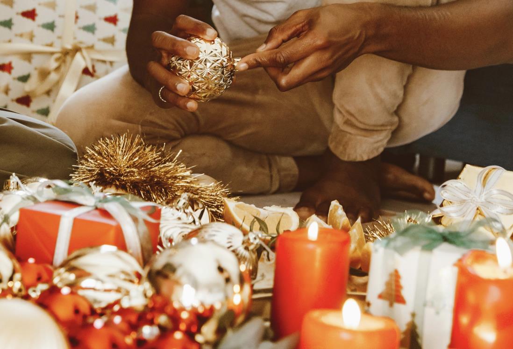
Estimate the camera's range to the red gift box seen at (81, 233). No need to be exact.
Approx. 75 centimetres.
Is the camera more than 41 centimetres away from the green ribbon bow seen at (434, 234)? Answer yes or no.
Yes.
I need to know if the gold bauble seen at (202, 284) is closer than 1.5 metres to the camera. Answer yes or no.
Yes.
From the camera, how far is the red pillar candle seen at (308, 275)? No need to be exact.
Approx. 73 centimetres.
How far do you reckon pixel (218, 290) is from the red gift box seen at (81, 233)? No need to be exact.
Approx. 16 centimetres.
